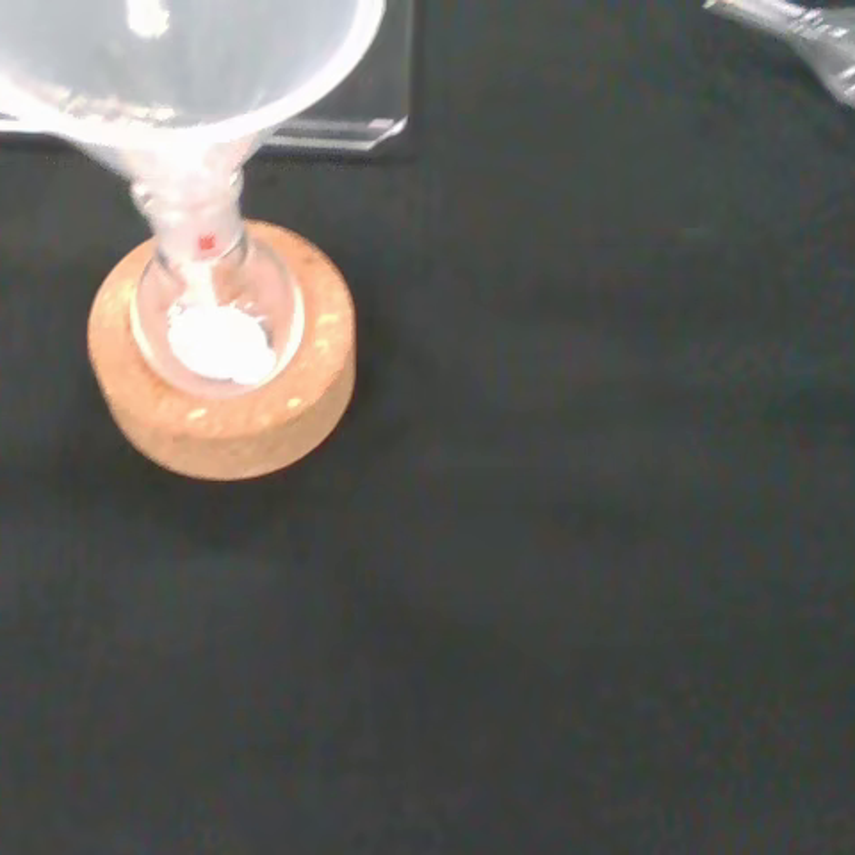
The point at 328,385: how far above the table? around 2.7 cm
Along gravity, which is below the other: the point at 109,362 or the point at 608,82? the point at 608,82
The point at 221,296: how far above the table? around 5.6 cm
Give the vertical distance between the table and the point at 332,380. around 2.7 cm
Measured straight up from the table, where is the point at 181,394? around 2.9 cm
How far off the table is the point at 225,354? around 3.7 cm
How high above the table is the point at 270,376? around 3.0 cm
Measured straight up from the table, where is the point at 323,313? around 2.9 cm
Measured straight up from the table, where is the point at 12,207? around 0.0 cm
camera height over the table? around 29.7 cm
